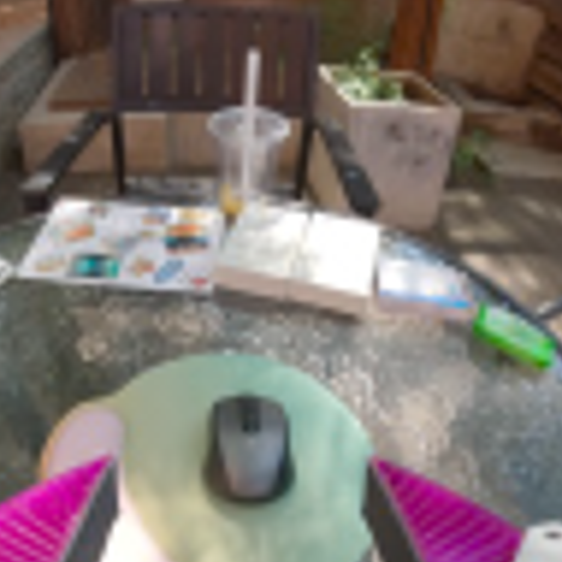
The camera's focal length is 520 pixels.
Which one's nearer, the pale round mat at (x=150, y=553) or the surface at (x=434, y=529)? surface at (x=434, y=529)
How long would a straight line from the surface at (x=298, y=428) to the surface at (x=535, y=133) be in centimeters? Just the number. 316.1
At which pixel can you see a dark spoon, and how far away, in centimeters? no dark spoon visible
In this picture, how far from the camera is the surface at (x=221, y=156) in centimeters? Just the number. 57.7
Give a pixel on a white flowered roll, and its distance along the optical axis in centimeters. no white flowered roll in view
